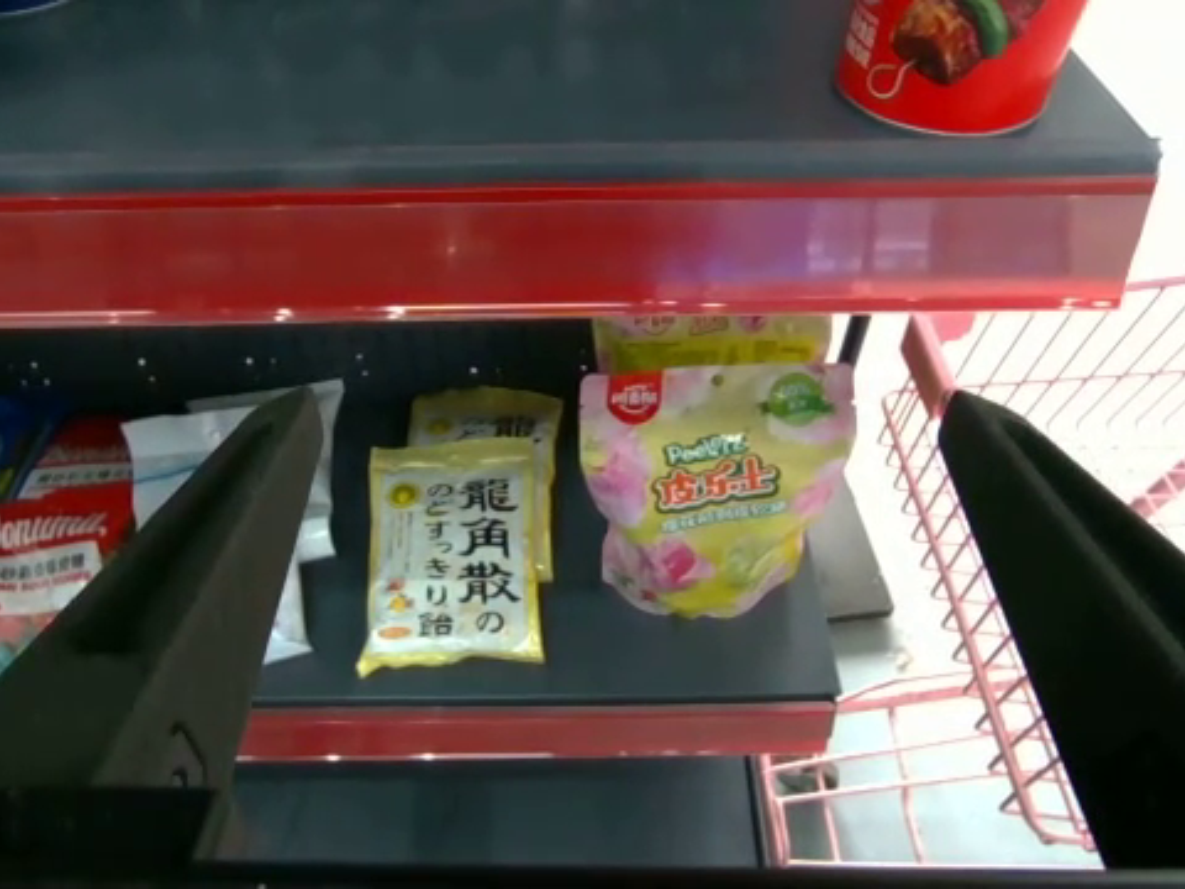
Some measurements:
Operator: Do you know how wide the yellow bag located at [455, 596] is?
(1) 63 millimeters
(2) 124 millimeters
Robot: (2) 124 millimeters
